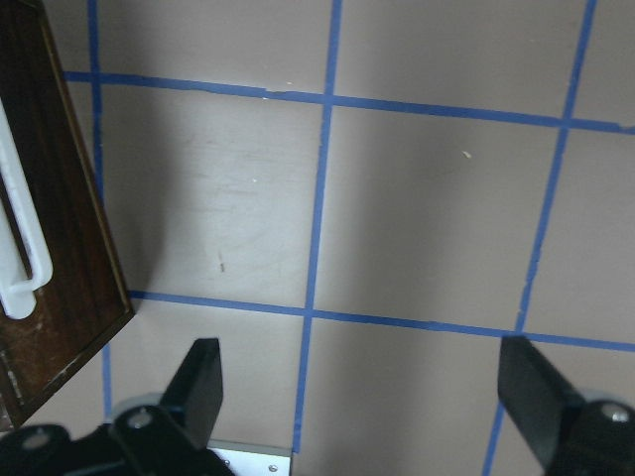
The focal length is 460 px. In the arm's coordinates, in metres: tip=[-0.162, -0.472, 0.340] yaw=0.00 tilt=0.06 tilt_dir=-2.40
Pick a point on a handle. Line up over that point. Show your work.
Handle: at (16, 288)
Spot straight below the gripper: (358, 193)
Gap right in the image ≈ -0.258 m
Gap up in the image ≈ -0.042 m
Image right, in the arm's axes = (cos(yaw), sin(yaw)) = (cos(0.00), sin(0.00)) = (1.000, 0.000)
Image up, in the arm's axes = (-sin(yaw), cos(yaw)) = (0.000, 1.000)
Move = gap right × image right + gap up × image up = -0.258 × (1.000, 0.000) + (-0.042) × (0.000, 1.000) = (-0.258, -0.042) m
Goal = tip + move = (-0.162, -0.472) + (-0.258, -0.042) = (-0.420, -0.514) m
Length of the move = √((-0.258)² + (-0.042)²) = 0.261 m
Lined up already (within 0.02 m)? 0.261 ≥ 0.02, so no
